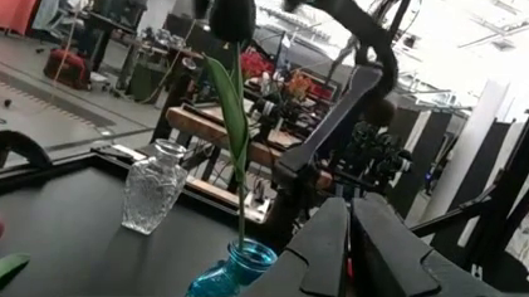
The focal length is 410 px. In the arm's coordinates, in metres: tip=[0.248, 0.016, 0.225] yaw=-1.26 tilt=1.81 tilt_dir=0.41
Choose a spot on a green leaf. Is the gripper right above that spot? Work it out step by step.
Green leaf: at (0, 268)
Going straight down, the gripper lands: below the image
Gap right in the image ≈ -0.241 m
Gap up in the image ≈ 0.269 m
Image right, in the arm's axes = (cos(yaw), sin(yaw)) = (cos(-1.26), sin(-1.26)) = (0.306, -0.952)
Image up, in the arm's axes = (-sin(yaw), cos(yaw)) = (0.952, 0.306)
Move = gap right · image right + gap up · image up = -0.241 · (0.306, -0.952) + 0.269 · (0.952, 0.306) = (0.182, 0.312) m
Goal = tip + move = (0.248, 0.016) + (0.182, 0.312) = (0.430, 0.328) m
Distance to move = √(0.182² + 0.312²) = 0.361 m
Lined up (within 0.02 m)? 0.361 ≥ 0.02, so no
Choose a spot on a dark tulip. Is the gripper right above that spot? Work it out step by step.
Dark tulip: at (240, 13)
Going straight down, the gripper lands: below the image
Gap right in the image ≈ -0.097 m
Gap up in the image ≈ 0.194 m
Image right, in the arm's axes = (cos(yaw), sin(yaw)) = (cos(-1.26), sin(-1.26)) = (0.306, -0.952)
Image up, in the arm's axes = (-sin(yaw), cos(yaw)) = (0.952, 0.306)
Move = gap right · image right + gap up · image up = -0.097 · (0.306, -0.952) + 0.194 · (0.952, 0.306) = (0.155, 0.152) m
Goal = tip + move = (0.248, 0.016) + (0.155, 0.152) = (0.403, 0.168) m
Distance to move = √(0.155² + 0.152²) = 0.217 m
Lined up (within 0.02 m)? 0.217 ≥ 0.02, so no
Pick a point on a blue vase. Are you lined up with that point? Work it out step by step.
Blue vase: at (226, 278)
Going straight down, the gripper lands: below the image
Gap right in the image ≈ -0.034 m
Gap up in the image ≈ 0.225 m
Image right, in the arm's axes = (cos(yaw), sin(yaw)) = (cos(-1.26), sin(-1.26)) = (0.306, -0.952)
Image up, in the arm's axes = (-sin(yaw), cos(yaw)) = (0.952, 0.306)
Move = gap right · image right + gap up · image up = -0.034 · (0.306, -0.952) + 0.225 · (0.952, 0.306) = (0.204, 0.101) m
Goal = tip + move = (0.248, 0.016) + (0.204, 0.101) = (0.452, 0.117) m
Distance to move = √(0.204² + 0.101²) = 0.228 m
Lined up (within 0.02 m)? 0.228 ≥ 0.02, so no
